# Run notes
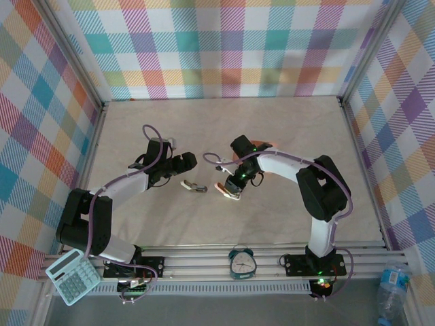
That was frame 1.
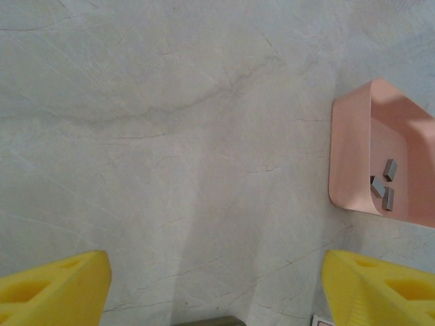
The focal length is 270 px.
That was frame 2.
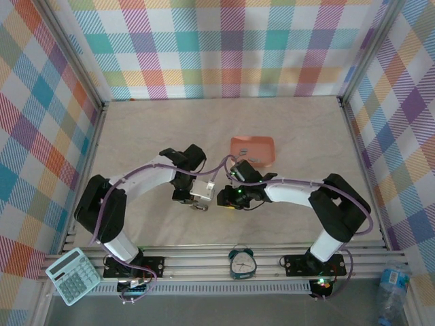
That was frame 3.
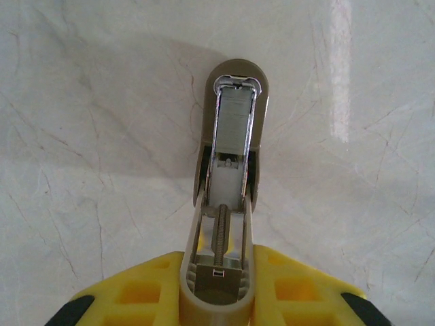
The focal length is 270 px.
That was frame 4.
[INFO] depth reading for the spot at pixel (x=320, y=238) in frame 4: 6.0 in
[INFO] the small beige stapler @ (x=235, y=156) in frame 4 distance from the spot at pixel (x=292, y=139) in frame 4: 1.4 in
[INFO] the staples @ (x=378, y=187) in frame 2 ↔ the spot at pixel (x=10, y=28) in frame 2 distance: 13.7 in
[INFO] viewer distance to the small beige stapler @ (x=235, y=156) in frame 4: 4.3 in
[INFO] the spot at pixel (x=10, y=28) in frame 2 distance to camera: 5.4 in
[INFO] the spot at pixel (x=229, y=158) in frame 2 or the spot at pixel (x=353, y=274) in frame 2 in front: the spot at pixel (x=353, y=274) in frame 2
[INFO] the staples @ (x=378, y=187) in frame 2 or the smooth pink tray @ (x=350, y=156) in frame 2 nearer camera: the smooth pink tray
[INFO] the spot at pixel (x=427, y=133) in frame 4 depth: 5.1 in
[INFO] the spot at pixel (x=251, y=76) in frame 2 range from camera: 8.8 in
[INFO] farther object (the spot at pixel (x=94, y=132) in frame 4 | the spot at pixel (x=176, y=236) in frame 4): the spot at pixel (x=176, y=236) in frame 4
